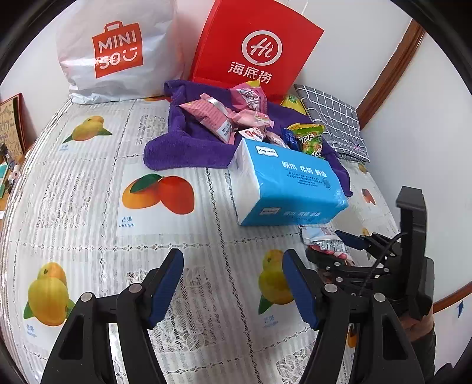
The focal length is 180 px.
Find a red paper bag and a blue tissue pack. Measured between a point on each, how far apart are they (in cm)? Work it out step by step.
Red paper bag: at (250, 55), depth ≈ 26.9 cm
Blue tissue pack: at (279, 185), depth ≈ 17.8 cm
Gap in the image plane ≈ 27.9 cm
Depth gap = 26.9 − 17.8 = 9.1 cm
Straight-line distance = √(gap in the image plane² + depth gap²) = √(27.9² + 9.1²) = 29.3 cm
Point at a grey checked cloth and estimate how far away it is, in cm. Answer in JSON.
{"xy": [338, 116], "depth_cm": 48.6}
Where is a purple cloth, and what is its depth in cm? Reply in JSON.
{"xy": [189, 144], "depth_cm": 20.0}
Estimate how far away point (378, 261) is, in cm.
15.1
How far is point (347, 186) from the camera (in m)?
0.32
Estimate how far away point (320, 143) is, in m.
0.32
